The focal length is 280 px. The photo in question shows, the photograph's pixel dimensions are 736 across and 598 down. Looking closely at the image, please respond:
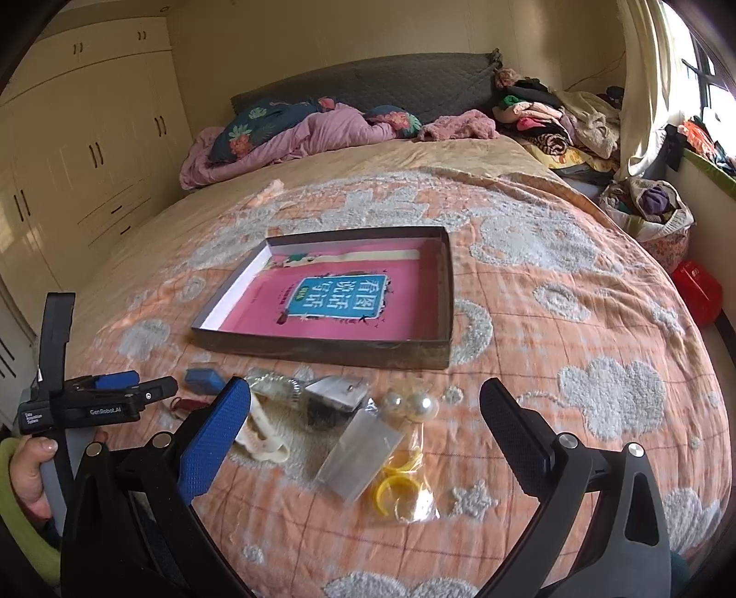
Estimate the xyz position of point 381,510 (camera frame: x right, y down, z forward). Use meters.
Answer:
(0.011, 0.151, 0.165)

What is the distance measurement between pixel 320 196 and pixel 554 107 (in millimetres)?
1551

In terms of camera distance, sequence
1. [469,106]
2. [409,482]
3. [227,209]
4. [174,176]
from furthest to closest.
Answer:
[174,176] > [469,106] > [227,209] > [409,482]

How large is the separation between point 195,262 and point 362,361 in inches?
19.42

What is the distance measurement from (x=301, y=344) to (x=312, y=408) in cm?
6.6

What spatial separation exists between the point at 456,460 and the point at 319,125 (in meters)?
1.59

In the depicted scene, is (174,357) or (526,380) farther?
(174,357)

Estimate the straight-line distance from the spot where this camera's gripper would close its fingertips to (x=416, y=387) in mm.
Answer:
110

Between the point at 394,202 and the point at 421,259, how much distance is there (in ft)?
0.84

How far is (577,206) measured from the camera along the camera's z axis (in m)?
0.48

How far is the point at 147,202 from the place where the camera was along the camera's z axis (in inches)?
72.49

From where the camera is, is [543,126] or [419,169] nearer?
[419,169]

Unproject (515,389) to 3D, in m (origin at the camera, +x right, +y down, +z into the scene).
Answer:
(0.134, 0.078, 0.218)

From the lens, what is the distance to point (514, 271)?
345 mm

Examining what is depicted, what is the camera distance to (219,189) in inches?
48.51

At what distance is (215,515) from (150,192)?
2.71 metres

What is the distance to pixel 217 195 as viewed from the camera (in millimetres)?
1104

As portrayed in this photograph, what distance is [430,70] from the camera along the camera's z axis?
1.44 metres

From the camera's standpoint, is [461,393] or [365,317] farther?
[365,317]

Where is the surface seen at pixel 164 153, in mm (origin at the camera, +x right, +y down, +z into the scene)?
(-1897, -1406, 1888)

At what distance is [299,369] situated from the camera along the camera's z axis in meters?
0.28

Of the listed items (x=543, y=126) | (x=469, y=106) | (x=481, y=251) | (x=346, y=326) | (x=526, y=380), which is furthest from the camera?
(x=469, y=106)

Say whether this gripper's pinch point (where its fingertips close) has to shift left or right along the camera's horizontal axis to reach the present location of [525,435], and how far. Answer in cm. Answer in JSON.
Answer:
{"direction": "right", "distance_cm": 4.9}

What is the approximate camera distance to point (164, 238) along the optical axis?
2.625 ft

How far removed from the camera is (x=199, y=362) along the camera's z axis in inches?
12.09

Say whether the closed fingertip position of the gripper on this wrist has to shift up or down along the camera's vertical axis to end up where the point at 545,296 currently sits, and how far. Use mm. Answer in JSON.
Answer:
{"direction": "up", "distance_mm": 43}

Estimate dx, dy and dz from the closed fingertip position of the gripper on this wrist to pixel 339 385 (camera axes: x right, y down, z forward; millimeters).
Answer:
(-22, 30, 89)
